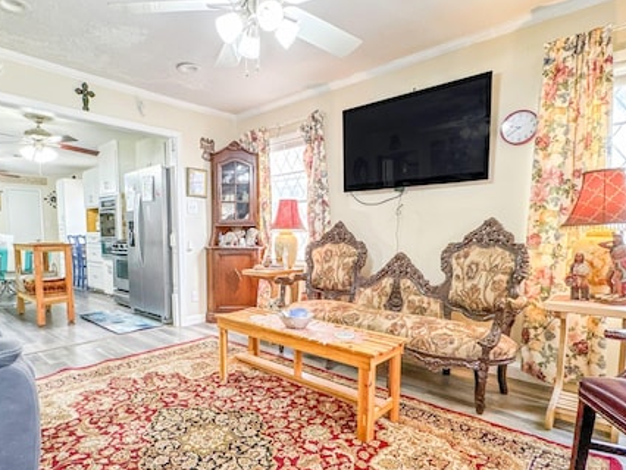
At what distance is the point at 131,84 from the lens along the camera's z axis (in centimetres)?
354

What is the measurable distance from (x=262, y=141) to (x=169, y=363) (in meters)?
2.77

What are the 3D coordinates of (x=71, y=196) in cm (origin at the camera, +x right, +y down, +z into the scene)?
(-520, -83, 709)

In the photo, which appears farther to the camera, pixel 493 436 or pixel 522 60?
pixel 522 60

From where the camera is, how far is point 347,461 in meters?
1.66

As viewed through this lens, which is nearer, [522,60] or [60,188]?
[522,60]

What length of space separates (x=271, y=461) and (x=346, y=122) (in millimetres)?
3072

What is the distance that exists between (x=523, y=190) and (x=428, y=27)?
1.40 meters

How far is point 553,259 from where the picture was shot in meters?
2.72

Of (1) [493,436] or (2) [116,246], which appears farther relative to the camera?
(2) [116,246]

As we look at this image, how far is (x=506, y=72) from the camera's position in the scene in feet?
10.00

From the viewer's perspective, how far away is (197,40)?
2819 millimetres

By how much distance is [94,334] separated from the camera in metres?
3.50

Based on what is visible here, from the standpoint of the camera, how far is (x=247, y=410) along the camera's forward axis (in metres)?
2.07

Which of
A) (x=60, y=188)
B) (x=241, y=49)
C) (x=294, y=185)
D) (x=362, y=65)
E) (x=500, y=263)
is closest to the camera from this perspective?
(x=241, y=49)

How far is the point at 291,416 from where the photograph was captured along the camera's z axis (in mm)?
2047

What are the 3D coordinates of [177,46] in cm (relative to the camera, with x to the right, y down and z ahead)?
(-111, -149, 287)

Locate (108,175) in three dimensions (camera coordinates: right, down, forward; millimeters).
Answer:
(-3434, -978, 5625)

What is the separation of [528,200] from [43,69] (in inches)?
160

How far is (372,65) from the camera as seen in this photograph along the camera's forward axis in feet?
11.7

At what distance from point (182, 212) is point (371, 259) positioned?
7.21ft

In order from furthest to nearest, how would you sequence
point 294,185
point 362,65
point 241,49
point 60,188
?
point 60,188
point 294,185
point 362,65
point 241,49

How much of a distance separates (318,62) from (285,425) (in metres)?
2.94
